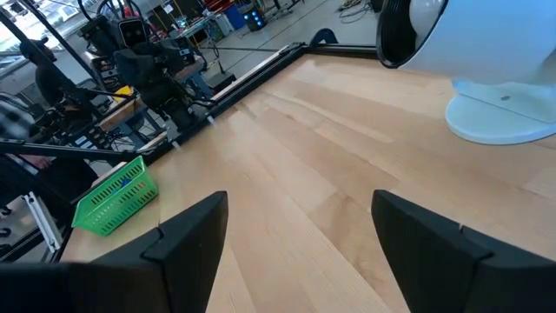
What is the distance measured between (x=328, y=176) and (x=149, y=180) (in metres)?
0.35

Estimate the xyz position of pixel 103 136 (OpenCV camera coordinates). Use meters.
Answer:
(-1.156, -0.129, 1.866)

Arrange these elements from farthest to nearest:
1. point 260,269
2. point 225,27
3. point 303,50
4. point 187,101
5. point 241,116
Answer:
point 225,27 > point 303,50 > point 187,101 > point 241,116 > point 260,269

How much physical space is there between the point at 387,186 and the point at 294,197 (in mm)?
109

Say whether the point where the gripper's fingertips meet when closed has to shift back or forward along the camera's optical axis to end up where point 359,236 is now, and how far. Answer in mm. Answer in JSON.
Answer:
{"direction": "forward", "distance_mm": 151}

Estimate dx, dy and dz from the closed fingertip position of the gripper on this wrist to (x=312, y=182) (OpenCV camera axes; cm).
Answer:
(3.2, 1.4, 24.1)

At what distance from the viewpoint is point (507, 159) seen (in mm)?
243

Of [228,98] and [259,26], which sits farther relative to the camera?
[259,26]

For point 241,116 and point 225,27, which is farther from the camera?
point 225,27

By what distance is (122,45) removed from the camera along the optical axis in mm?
517

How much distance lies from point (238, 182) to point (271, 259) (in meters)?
0.17

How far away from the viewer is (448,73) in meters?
0.23

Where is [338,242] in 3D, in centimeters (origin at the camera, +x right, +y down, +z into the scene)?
(5.7, 8.2, 26.6)

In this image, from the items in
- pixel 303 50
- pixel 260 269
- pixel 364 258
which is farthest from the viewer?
pixel 303 50

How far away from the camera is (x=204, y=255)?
8.1 centimetres

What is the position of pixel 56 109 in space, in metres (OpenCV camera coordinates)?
(-1.461, -0.301, 1.852)

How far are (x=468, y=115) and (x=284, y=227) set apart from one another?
0.23 m

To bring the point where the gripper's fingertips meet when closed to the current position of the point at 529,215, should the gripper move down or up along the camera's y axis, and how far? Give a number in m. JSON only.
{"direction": "down", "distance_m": 0.025}

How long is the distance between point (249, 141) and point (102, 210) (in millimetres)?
289

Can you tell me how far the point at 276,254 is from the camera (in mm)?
292

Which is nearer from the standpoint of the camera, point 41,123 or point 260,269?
point 260,269

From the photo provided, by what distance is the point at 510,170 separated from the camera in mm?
235

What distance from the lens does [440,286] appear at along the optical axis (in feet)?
0.23

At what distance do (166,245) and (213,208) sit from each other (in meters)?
0.03

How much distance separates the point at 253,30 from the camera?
185.80 inches

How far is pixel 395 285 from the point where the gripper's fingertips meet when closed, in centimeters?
15.2

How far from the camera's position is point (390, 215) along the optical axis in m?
0.09
